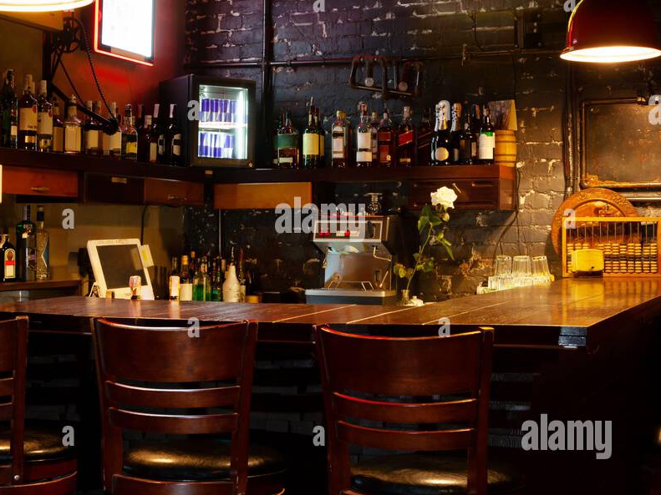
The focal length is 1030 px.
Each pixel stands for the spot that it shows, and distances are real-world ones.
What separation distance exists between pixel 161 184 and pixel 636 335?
3060mm

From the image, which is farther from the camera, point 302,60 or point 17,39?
point 302,60

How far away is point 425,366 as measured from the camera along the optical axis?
2.33 m

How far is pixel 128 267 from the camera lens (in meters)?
6.19

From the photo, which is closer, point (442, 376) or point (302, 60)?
point (442, 376)

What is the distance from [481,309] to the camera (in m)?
3.30

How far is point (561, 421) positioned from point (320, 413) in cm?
71

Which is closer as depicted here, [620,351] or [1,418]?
[1,418]

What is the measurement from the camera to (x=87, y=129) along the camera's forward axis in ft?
18.7

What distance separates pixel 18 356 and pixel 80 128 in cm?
308

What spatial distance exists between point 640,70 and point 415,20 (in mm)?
1471

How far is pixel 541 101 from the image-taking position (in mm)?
6340

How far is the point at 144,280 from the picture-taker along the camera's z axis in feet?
20.5

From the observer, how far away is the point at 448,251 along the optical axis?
21.3ft

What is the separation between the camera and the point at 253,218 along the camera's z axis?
23.2ft

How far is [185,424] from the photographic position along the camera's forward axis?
2.50 metres

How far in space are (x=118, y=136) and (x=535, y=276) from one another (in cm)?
250

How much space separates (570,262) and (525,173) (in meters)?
0.70

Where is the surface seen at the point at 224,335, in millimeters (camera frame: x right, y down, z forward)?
(-259, 217, 2503)

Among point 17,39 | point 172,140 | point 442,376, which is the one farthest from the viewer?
point 172,140

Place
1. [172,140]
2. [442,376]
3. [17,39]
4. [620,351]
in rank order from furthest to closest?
1. [172,140]
2. [17,39]
3. [620,351]
4. [442,376]

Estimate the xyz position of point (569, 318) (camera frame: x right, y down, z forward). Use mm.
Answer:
(674, 201, 2900)

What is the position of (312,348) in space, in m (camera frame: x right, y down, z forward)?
(-0.05, 0.29, 2.95)
